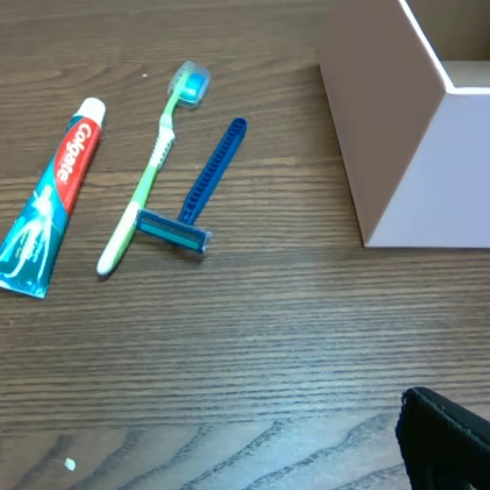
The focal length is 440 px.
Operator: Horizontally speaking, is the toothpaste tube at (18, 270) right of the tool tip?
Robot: No.
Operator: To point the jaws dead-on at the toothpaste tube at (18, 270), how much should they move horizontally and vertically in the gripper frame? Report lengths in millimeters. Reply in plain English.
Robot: To line the gripper up with the toothpaste tube at (18, 270) in its own frame, it should move 88 mm to the left and 42 mm down.
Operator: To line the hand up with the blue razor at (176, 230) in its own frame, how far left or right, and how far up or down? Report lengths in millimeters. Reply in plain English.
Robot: In the end effector's frame, pointing the fingers straight at the blue razor at (176, 230) calls for a shift of 5 mm to the left and 26 mm down.
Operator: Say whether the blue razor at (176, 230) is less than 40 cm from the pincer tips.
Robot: Yes.
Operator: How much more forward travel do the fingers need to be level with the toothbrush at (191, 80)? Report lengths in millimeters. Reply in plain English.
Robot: The approach depth from the fingertips to the toothbrush at (191, 80) is about 279 mm.
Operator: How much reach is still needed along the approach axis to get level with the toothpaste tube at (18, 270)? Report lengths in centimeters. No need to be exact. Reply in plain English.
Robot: For the fingertips to be even with the toothpaste tube at (18, 270), the arm must advance 13 cm.
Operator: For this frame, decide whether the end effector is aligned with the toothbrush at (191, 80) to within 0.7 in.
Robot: No.
